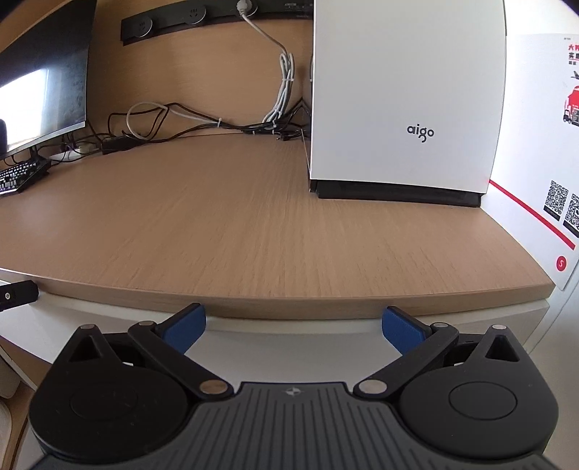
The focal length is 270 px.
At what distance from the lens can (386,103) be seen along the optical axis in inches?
8.48

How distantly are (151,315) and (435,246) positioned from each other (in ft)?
0.619

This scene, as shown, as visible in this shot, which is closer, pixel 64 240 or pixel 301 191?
pixel 64 240

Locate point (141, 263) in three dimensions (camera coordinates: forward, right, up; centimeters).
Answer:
(15.0, -9.6, -1.5)

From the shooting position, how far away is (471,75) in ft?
0.631

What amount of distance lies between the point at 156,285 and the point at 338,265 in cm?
10.4

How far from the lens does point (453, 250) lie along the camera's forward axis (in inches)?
6.58

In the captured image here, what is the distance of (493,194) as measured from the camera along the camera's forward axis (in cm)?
23.3

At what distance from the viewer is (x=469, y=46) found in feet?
0.577

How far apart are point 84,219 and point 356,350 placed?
262 mm

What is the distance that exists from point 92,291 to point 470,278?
23.6cm

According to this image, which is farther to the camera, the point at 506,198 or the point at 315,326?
the point at 506,198

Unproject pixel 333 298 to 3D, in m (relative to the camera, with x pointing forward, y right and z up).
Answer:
(0.135, 0.020, -0.030)

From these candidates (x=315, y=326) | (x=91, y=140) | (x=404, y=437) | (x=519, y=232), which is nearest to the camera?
(x=404, y=437)

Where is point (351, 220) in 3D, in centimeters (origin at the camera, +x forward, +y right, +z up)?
(22.2, 4.8, 1.7)

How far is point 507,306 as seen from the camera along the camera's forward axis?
0.494 feet

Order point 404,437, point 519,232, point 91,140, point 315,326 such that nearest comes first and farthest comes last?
1. point 404,437
2. point 315,326
3. point 519,232
4. point 91,140

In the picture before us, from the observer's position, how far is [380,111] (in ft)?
0.718

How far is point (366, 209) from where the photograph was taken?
0.245 m

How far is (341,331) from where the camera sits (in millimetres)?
133

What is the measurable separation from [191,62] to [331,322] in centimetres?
69.5

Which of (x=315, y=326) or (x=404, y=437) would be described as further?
(x=315, y=326)

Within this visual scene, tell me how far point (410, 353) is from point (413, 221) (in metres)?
0.180
